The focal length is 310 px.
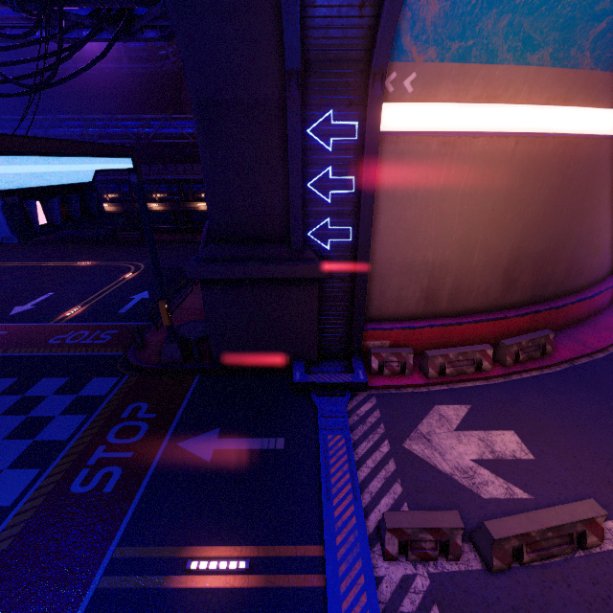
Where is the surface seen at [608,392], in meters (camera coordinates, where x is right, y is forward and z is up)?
(10.08, 10.23, -2.86)

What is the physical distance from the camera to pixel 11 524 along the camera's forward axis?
6.59 meters

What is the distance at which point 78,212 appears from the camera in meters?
6.47

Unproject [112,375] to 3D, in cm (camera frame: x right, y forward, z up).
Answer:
(-706, 1116, -253)

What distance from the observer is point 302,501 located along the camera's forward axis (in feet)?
23.0

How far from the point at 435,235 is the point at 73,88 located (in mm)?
48422

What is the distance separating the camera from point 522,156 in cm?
1002

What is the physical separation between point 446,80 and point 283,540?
11.8 meters

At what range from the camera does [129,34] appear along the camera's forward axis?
963 cm

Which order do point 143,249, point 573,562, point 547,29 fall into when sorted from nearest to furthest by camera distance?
point 573,562
point 547,29
point 143,249

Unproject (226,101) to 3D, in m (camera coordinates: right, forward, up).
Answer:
(-2.15, 8.26, 5.54)

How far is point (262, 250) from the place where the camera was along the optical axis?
9797mm

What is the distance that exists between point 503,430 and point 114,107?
49.3m

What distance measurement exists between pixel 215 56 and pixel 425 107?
598 centimetres

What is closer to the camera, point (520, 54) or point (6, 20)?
point (520, 54)

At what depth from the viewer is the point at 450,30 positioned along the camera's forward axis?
24.2 feet

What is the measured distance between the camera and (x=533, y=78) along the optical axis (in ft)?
27.9

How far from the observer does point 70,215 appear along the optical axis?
648 centimetres

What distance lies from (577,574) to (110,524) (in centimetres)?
932

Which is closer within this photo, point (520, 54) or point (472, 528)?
point (472, 528)

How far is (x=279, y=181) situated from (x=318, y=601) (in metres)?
9.71

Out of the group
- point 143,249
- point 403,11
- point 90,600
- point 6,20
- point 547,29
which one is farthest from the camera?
point 143,249
